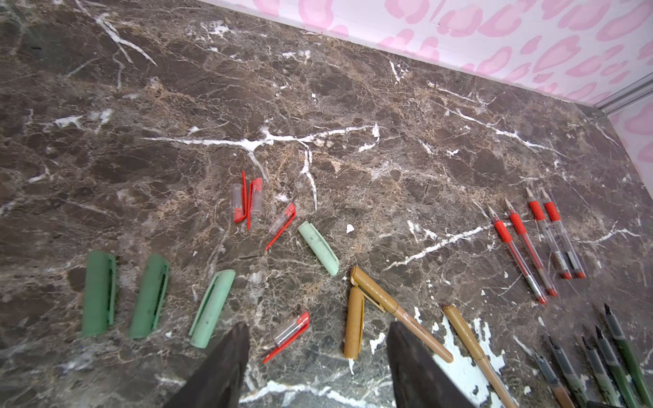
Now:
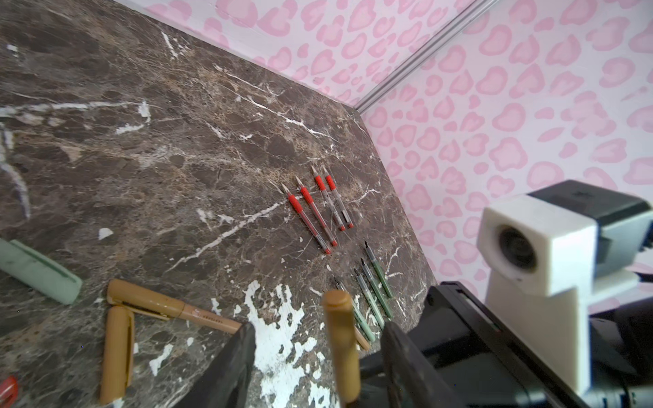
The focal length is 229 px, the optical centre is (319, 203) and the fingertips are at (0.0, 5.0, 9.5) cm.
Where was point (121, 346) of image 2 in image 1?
[358, 320]
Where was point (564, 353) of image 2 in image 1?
out of view
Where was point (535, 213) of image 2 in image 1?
out of view
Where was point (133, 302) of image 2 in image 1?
[364, 287]
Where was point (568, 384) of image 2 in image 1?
out of view
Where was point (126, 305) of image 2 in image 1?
[360, 288]
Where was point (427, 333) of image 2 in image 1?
out of view
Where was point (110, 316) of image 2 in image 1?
[352, 293]
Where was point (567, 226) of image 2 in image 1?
out of view
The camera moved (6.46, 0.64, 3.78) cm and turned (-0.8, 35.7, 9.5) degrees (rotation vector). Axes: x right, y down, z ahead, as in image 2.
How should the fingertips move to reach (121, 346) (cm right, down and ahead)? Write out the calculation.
Same point in image 1: (358, 320)
Lens distortion: small
With the camera's turn undone = (358, 320) rotated by (0.8, -35.7, -9.5) degrees = (229, 328)
Parallax in x = 229 - 121 = 108 px
Pixels from centre = 229 - 319 = -90 px
Depth = (focal length · move right - pixels from centre · move ahead) / parallax = (229 · 6.46 - (-90) · 3.78) / 108 = (1479.34 - (-340.2)) / 108 = 1819.54 / 108 = 16.8 cm
Right of the camera ≈ -14.5 cm
Down from the camera ≈ 9.9 cm
Offset = (right, down, depth) - fingertips = (-14.5, 9.9, 16.8) - (0.0, 5.0, 9.5) = (-14.5, 4.9, 7.3) cm
Between the fingers? no
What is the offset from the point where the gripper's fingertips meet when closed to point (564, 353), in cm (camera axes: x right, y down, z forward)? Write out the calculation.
Same point in image 1: out of view, so can't triangulate
Estimated depth ≈ 9.9 cm
Right of the camera ≈ 10.6 cm
Down from the camera ≈ 6.1 cm
Offset = (right, down, depth) - fingertips = (10.6, 6.1, 9.9) - (0.0, 5.0, 9.5) = (10.6, 1.1, 0.4) cm
Between the fingers? no
